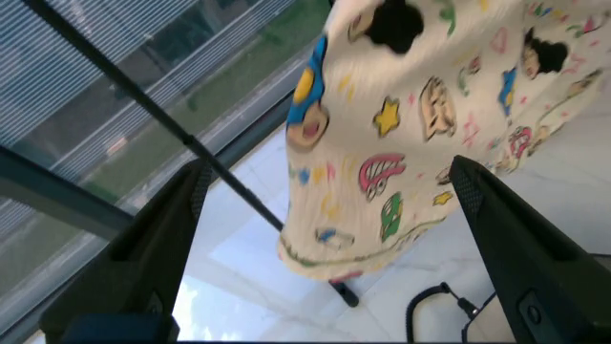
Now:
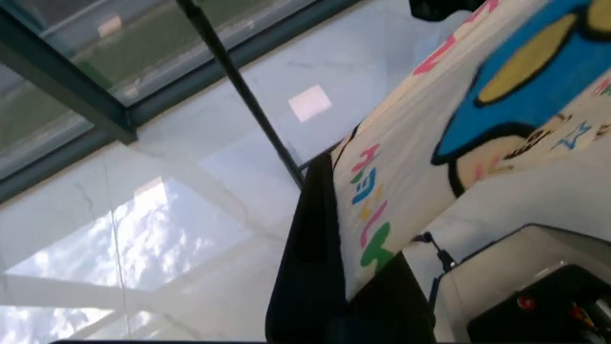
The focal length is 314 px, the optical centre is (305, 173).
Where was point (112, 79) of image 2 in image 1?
[118, 192]
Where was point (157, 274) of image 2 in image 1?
out of view
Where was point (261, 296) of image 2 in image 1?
out of view
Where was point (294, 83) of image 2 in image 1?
[286, 164]
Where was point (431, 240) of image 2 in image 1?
[448, 290]
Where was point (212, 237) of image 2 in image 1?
[234, 331]
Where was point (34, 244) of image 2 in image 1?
out of view
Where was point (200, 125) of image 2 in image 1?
[206, 221]
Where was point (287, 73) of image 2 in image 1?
[278, 156]
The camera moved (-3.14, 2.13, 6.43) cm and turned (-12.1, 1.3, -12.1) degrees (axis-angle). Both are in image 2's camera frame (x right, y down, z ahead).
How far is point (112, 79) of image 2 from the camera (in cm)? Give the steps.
Match in image 1: (118, 192)
Lens distortion: small
With the camera's turn undone = (118, 192) rotated by (12.1, -1.3, 12.1) degrees = (111, 83)
Disparity in y = 83 - 79 = 4 px, too small to triangulate
Depth by eye ~ 127.8 cm
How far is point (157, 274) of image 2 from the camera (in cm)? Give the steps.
Match in image 1: out of view, so can't triangulate
Depth by eye ~ 111.7 cm
